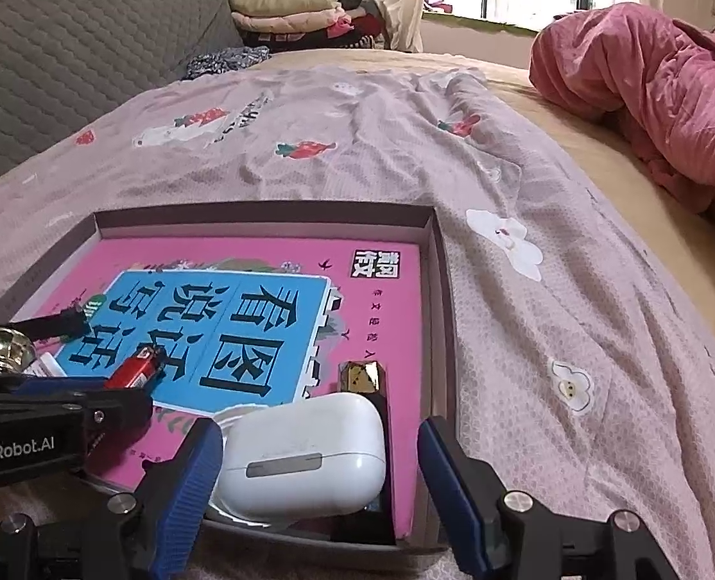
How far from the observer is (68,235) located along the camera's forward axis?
276mm

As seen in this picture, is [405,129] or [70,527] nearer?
[70,527]

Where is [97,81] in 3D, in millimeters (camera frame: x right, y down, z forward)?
(-671, -581, 774)

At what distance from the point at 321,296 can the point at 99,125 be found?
72.2 cm

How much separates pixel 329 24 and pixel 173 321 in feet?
5.92

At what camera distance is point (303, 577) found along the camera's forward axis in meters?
0.12

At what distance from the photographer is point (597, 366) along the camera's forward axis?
20.3 centimetres

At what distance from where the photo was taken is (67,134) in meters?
0.71

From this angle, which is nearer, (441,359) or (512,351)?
(441,359)

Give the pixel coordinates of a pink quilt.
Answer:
(711, 129)

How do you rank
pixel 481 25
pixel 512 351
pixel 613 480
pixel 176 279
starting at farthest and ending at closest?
1. pixel 481 25
2. pixel 176 279
3. pixel 512 351
4. pixel 613 480

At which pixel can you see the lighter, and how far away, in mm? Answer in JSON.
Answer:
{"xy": [137, 372], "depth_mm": 168}

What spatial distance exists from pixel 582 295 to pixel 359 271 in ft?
0.56

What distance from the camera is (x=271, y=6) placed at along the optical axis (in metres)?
1.47

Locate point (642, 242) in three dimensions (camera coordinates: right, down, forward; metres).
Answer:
(0.311, -0.058, 0.345)

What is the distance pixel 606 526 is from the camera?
0.06 m

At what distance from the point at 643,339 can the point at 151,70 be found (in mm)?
1355

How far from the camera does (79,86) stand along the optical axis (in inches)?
28.27

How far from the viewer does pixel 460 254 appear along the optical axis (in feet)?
0.95
